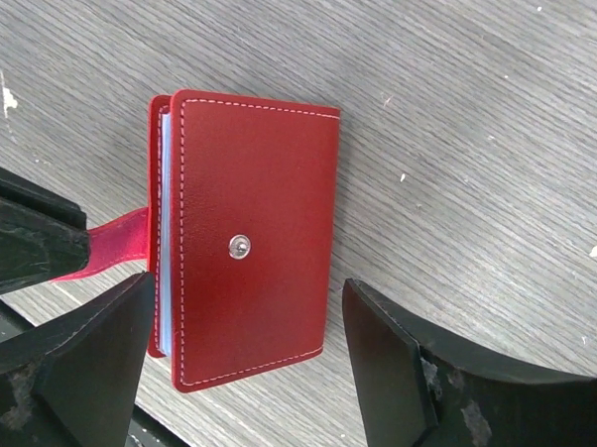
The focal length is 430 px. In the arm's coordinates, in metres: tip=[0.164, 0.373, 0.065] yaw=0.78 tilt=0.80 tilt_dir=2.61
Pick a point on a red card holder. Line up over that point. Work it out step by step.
Red card holder: at (250, 249)
Going straight down, the gripper lands at: (250, 282)
Error right in the picture ≈ 0.000 m
Error up in the picture ≈ 0.011 m
Picture right, in the arm's axes = (cos(yaw), sin(yaw)) = (cos(0.78), sin(0.78)) = (0.711, 0.703)
Picture up, in the arm's axes = (-sin(yaw), cos(yaw)) = (-0.703, 0.711)
Move = error right · picture right + error up · picture up = 0.000 · (0.711, 0.703) + 0.011 · (-0.703, 0.711) = (-0.008, 0.008) m
Target = tip + move = (0.164, 0.373) + (-0.008, 0.008) = (0.156, 0.381) m
Length of the move = √((-0.008)² + 0.008²) = 0.011 m
Lined up before the move (within 0.02 m)? 0.011 < 0.02, so yes
